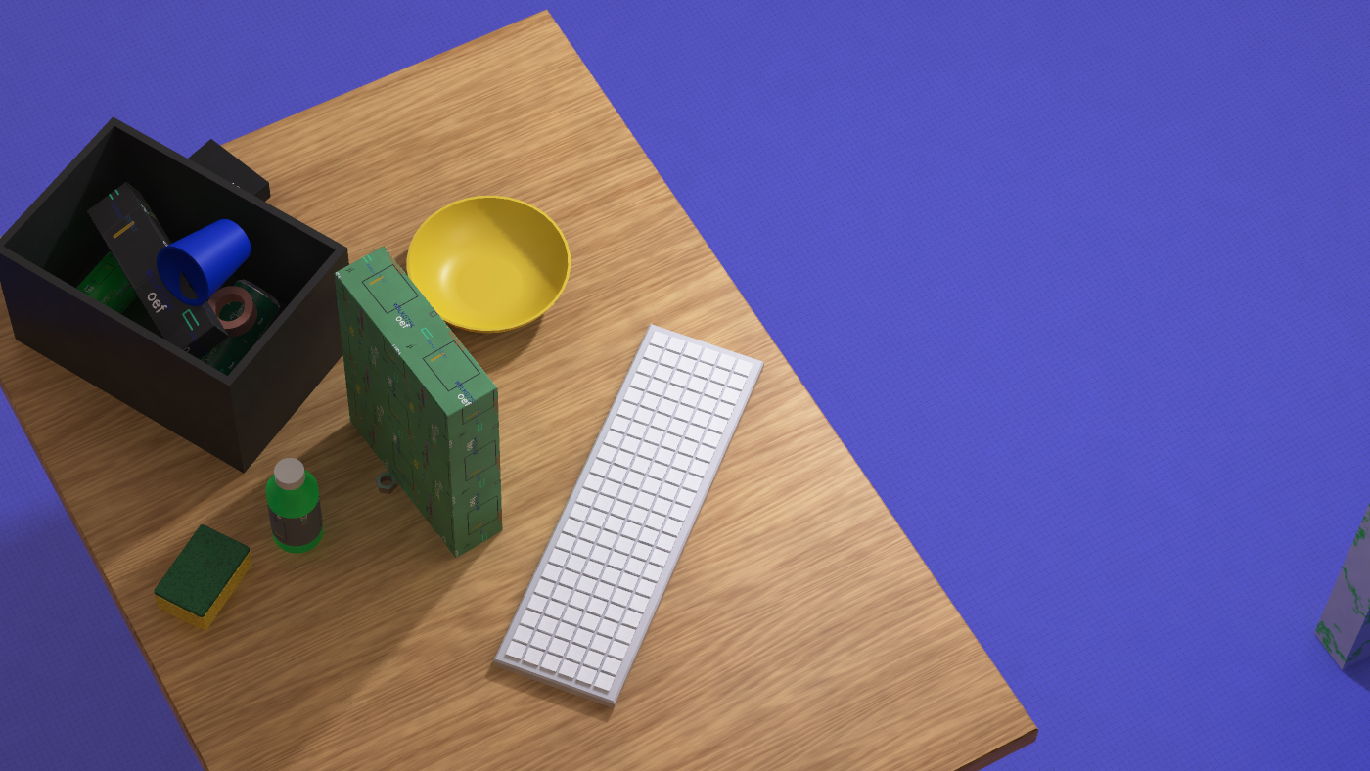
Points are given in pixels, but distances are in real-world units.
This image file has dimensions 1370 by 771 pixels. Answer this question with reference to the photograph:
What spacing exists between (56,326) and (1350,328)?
202.8 cm

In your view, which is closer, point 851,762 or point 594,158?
point 851,762

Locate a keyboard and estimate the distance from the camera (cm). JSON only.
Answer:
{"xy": [629, 517], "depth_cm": 326.7}

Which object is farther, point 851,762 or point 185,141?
point 185,141

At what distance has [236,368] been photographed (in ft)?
10.39

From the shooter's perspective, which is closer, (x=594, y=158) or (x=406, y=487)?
(x=406, y=487)

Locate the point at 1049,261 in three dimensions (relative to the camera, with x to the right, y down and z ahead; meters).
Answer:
(0.524, -0.178, 4.585)

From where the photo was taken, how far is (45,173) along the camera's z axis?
461.1 centimetres

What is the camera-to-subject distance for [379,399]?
3.20 m

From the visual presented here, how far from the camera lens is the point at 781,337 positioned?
14.767 feet

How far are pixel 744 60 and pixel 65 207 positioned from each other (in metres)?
1.65

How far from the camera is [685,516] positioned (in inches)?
128.74

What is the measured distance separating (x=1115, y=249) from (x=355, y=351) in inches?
67.50

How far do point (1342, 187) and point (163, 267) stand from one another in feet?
6.78

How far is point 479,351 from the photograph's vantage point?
338.9 centimetres

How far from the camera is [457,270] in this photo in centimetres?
343.8

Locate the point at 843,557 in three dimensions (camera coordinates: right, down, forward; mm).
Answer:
(162, 176, 3270)

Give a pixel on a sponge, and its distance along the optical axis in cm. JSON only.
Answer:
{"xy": [203, 577], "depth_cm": 319.3}

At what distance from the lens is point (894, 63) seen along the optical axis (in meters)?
4.77
